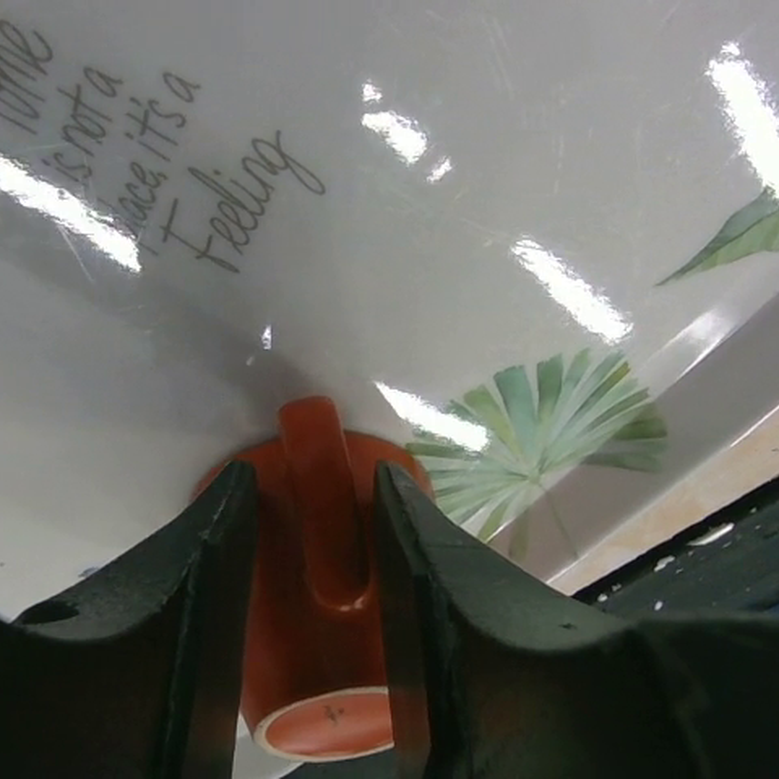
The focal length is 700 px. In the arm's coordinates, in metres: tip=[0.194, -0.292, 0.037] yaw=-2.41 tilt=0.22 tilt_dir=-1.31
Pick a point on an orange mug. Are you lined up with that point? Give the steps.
Orange mug: pixel (314, 698)
Going straight down, the gripper lands at: (313, 480)
Offset right in the image ~ -0.004 m
Offset up in the image ~ -0.017 m
Image right, in the arm's axes = (cos(yaw), sin(yaw)) = (cos(-2.41), sin(-2.41)) = (-0.744, -0.668)
Image up, in the arm's axes = (-sin(yaw), cos(yaw)) = (0.668, -0.744)
Move = offset right * image right + offset up * image up = -0.004 * (-0.744, -0.668) + (-0.017) * (0.668, -0.744) = (-0.008, 0.015) m
New position = tip + move = (0.194, -0.292) + (-0.008, 0.015) = (0.186, -0.277) m
Length of the move = sqrt((-0.008)**2 + 0.015**2) = 0.017 m
Lined up (within 0.02 m)? 0.017 < 0.02, so yes
